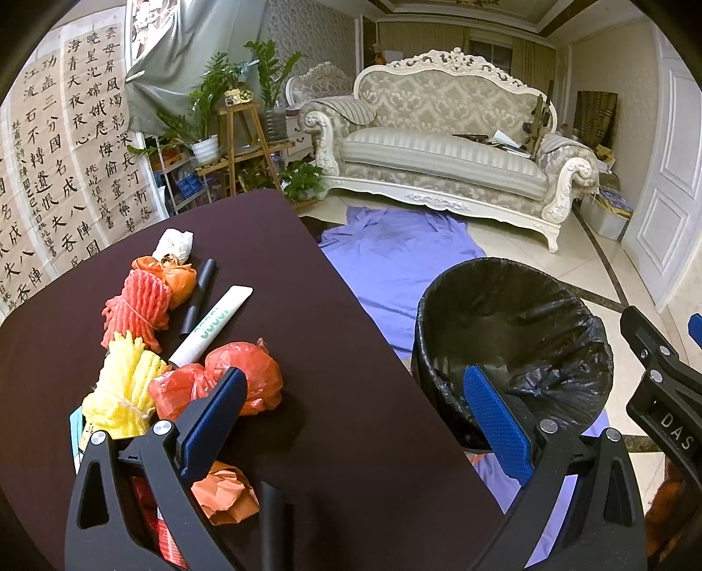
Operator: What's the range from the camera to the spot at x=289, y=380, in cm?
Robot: 15.7 cm.
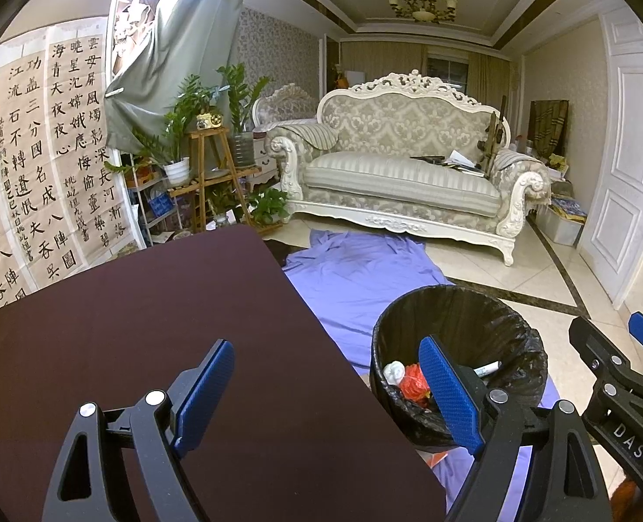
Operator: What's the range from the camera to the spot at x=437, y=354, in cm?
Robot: 9.2 cm.
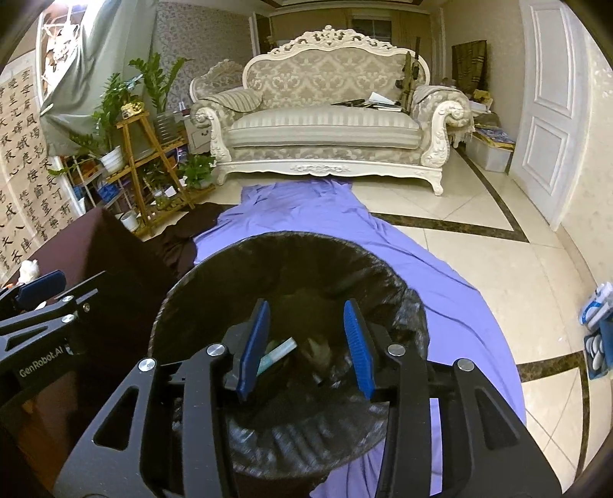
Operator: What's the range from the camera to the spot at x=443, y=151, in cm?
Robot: 113.3 cm.
